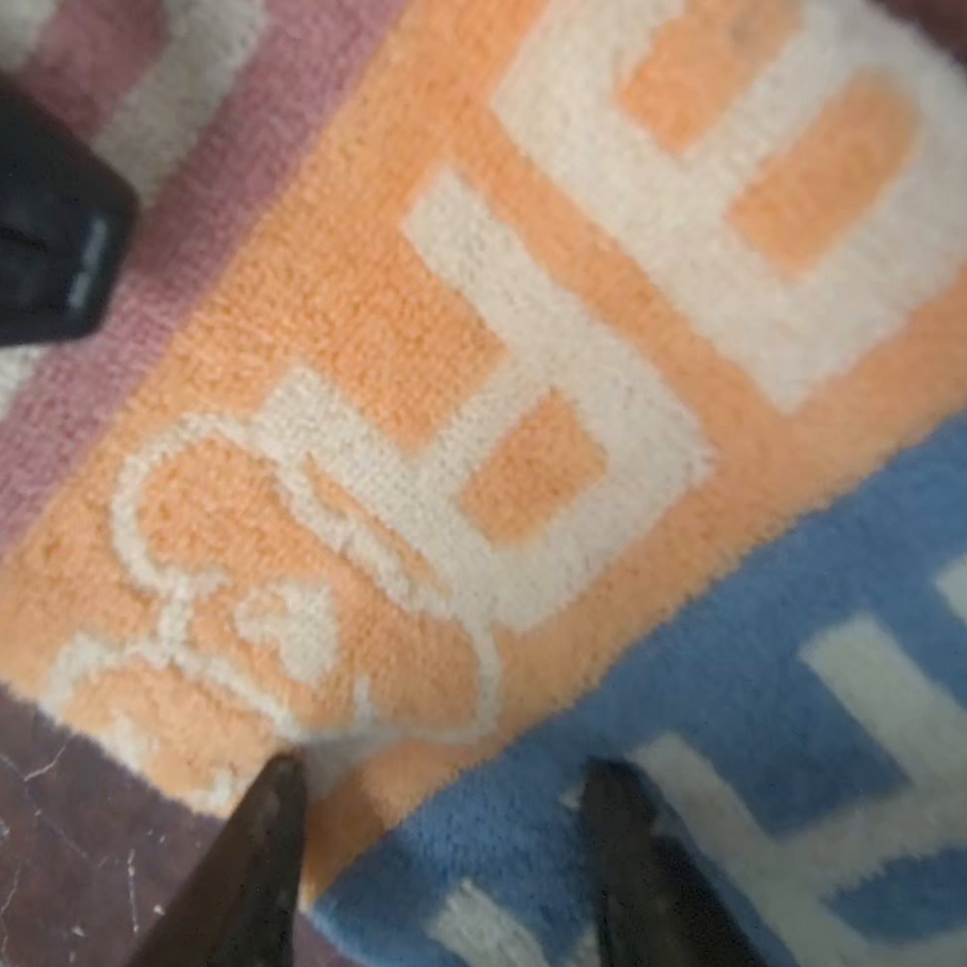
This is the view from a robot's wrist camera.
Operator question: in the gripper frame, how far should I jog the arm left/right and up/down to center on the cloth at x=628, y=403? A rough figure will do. The gripper should go 0.02 meters right and 0.05 meters up.
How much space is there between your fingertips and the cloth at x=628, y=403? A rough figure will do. It's 0.06 meters.
